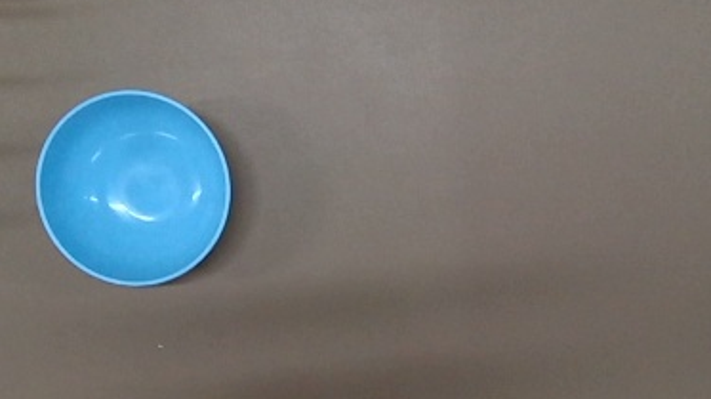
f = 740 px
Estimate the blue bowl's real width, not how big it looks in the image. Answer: 13.1 centimetres
